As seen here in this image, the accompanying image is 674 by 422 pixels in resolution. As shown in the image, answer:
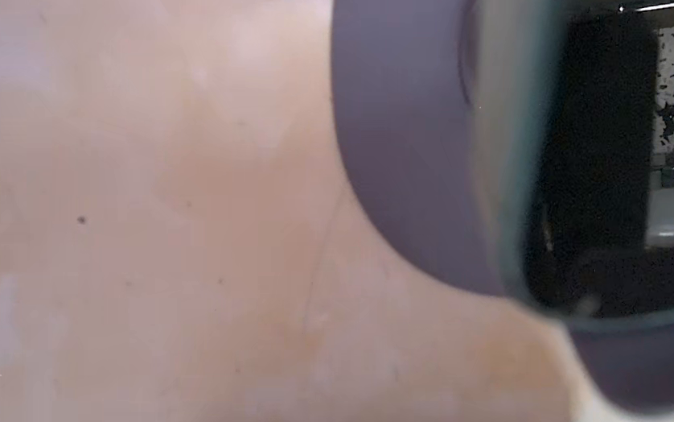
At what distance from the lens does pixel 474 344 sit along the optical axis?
0.334ft

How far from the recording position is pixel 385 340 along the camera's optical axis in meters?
0.10

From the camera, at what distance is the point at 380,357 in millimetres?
102

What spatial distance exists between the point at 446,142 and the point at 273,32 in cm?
3.6

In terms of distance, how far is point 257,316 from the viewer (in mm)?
100

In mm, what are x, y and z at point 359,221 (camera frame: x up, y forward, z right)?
(-2, 100, 5)

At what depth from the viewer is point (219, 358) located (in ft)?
0.33

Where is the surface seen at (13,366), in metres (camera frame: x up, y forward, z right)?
(-0.025, 0.100, -0.055)

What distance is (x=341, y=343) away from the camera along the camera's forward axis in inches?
3.98

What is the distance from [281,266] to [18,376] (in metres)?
0.05

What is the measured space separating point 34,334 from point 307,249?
48 millimetres

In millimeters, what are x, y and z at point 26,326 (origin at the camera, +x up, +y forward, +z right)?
(-18, 100, -52)

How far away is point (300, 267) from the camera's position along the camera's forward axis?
0.328ft

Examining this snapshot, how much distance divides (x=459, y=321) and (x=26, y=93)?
0.08 m

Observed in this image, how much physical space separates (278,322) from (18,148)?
2.03 inches

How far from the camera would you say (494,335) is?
0.10m

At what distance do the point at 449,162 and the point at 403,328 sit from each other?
0.03 meters

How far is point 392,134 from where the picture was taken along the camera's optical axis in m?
0.10
